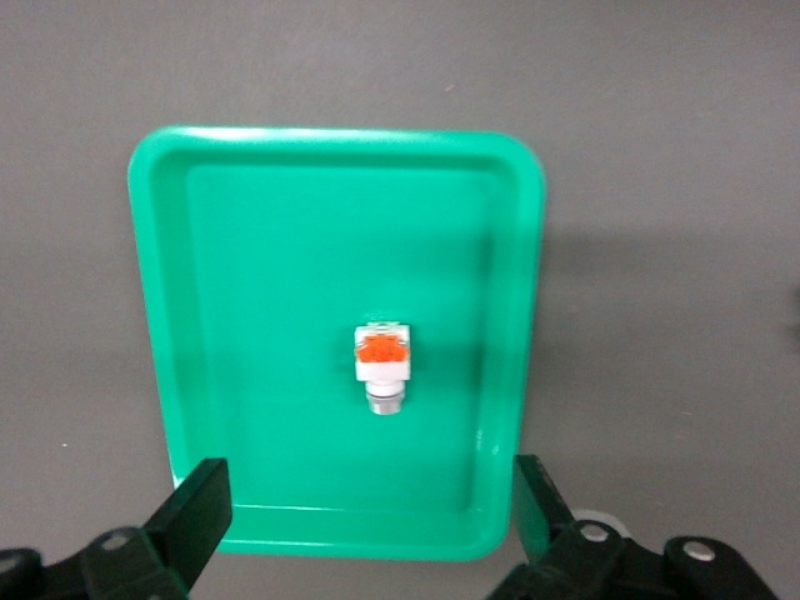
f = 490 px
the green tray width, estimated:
262 mm.
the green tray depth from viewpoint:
341 mm.
